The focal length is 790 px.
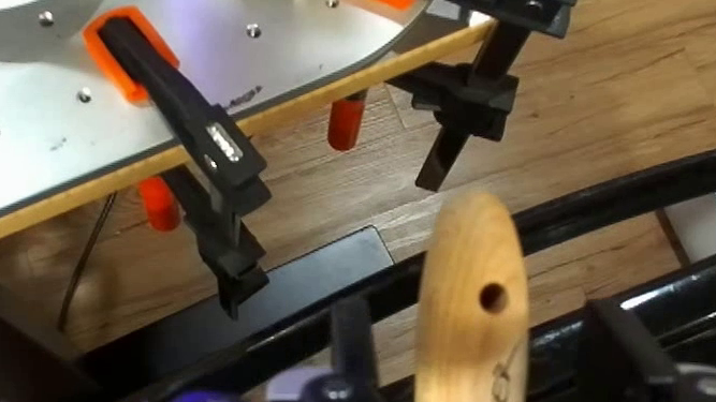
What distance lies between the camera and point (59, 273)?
1.213 m

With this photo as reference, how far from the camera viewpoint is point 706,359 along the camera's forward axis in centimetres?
32.3

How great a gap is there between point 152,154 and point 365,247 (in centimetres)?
91.2

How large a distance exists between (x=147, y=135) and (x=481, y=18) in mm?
173

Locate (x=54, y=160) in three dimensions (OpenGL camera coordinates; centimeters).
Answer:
(-12.6, 1.7, -32.7)

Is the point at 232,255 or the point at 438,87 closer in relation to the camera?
the point at 232,255

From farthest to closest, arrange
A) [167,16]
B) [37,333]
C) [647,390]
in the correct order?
[37,333] → [167,16] → [647,390]

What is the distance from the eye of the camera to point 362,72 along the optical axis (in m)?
0.378

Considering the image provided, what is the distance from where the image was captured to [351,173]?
4.408ft

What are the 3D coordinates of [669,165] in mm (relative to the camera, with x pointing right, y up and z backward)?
(167, 18, -430)

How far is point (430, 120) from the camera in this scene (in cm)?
140.6

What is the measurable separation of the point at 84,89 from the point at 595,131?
125.6cm

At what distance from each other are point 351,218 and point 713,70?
2.575ft

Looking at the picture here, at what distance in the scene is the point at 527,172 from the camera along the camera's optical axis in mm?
1416

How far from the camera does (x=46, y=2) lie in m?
0.351

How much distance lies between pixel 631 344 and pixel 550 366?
0.566 feet

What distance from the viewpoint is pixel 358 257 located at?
1235 mm

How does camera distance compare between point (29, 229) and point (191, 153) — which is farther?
point (29, 229)

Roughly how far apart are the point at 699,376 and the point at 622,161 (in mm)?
1394

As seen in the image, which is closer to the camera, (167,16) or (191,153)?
(191,153)

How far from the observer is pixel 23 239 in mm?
1223

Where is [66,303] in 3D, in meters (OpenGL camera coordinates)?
(-0.451, -0.160, -1.198)

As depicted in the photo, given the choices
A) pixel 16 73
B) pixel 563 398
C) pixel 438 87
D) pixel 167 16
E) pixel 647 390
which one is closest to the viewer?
pixel 647 390
